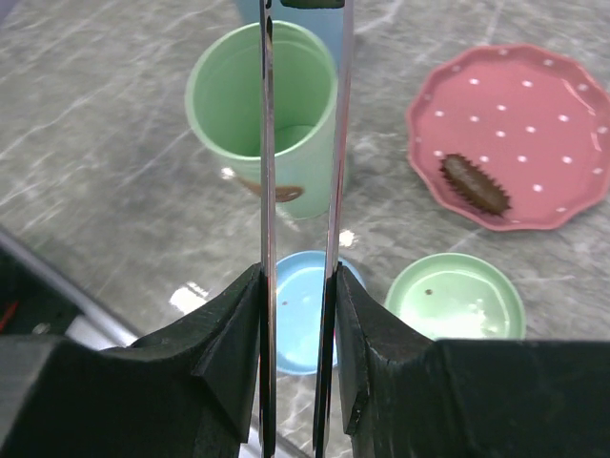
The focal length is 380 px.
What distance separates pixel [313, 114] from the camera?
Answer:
0.362 meters
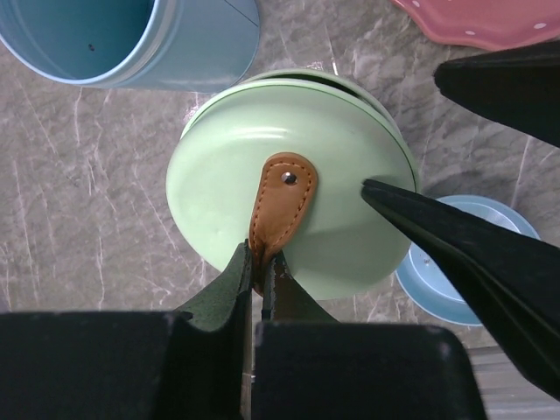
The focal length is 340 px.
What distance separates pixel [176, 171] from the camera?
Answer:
0.135 meters
